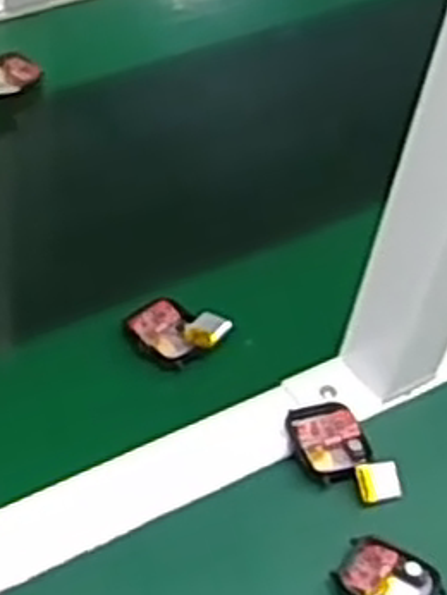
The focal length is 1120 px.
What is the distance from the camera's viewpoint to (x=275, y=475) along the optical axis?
555 mm

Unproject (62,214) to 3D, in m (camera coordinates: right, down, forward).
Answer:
(-0.143, -0.074, 0.990)

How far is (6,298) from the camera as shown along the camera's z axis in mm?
1029

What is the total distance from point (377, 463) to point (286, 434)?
48 mm

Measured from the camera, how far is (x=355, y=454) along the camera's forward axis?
0.57 meters

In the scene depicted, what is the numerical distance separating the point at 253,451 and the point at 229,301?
112 millimetres

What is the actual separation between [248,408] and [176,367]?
0.04 meters

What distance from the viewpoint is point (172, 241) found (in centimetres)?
100.9

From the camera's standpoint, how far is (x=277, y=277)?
0.65 meters

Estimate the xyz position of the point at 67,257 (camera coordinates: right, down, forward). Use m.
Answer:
(-0.142, -0.037, 1.014)

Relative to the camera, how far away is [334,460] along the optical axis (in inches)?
22.19

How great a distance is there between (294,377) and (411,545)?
0.405 feet

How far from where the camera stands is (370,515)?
54.7 centimetres

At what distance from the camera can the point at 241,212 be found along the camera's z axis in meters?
0.98

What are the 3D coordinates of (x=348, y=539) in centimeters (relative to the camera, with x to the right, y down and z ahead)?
(5.9, 11.6, 53.6)

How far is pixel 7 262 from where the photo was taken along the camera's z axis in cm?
101.0
